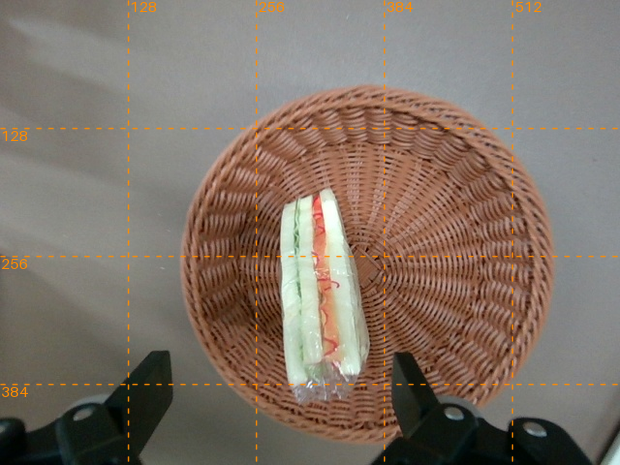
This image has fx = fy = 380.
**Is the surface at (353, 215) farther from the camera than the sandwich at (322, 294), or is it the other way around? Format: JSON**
{"result": "surface at (353, 215)"}

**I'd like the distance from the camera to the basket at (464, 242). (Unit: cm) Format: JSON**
{"result_cm": 32.5}

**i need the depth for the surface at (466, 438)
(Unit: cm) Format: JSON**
{"result_cm": 9.4}

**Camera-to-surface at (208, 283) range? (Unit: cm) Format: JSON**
{"result_cm": 32.4}

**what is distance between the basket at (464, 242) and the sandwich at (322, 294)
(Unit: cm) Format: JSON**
{"result_cm": 14.5}

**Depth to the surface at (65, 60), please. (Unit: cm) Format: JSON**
{"result_cm": 34.3}

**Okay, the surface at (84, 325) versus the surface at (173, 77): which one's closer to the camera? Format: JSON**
{"result": "surface at (173, 77)"}

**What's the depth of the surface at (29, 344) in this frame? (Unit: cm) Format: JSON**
{"result_cm": 40.0}

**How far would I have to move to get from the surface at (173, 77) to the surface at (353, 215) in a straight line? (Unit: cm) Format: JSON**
{"result_cm": 20.4}

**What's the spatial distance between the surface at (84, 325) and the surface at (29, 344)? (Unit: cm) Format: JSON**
{"result_cm": 6.9}

